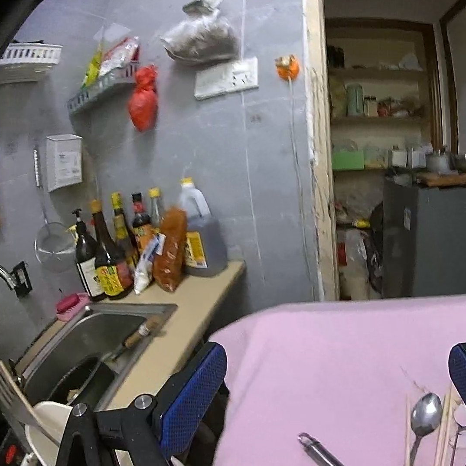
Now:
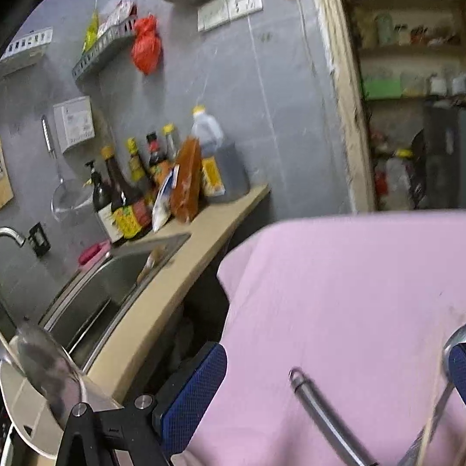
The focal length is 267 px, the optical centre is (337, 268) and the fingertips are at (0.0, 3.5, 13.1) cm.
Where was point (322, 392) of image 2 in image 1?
[327, 450]
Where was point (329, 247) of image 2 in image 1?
[319, 332]
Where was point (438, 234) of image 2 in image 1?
[402, 322]
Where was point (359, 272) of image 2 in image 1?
[343, 356]
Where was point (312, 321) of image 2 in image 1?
[310, 397]
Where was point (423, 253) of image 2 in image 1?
[392, 339]
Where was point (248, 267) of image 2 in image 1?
[249, 347]
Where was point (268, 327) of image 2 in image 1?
[274, 402]
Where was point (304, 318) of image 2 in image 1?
[304, 394]
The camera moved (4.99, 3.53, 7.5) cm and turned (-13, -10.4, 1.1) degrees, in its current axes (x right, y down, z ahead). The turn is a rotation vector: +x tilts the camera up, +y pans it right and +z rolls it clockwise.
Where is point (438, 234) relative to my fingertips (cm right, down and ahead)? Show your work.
In image 1: (402, 322)
Lens distortion: too large to triangulate
Depth by eye ≈ 32.2 cm
Right of the camera ≈ 12.8 cm
Down from the camera ≈ -4.4 cm
From the fingertips = (right, down, depth) − fingertips = (12.8, -4.4, 32.2) − (0.0, 3.5, 13.1) = (12.8, -7.9, 19.1) cm
Between the fingers? no
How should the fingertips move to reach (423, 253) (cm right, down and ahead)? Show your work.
In image 1: (392, 339)
Lens distortion: too large to triangulate
Depth by eye ≈ 30.3 cm
Right of the camera ≈ 10.1 cm
Down from the camera ≈ -1.8 cm
From the fingertips = (right, down, depth) − fingertips = (10.1, -1.8, 30.3) − (0.0, 3.5, 13.1) = (10.1, -5.3, 17.2) cm
Between the fingers? no
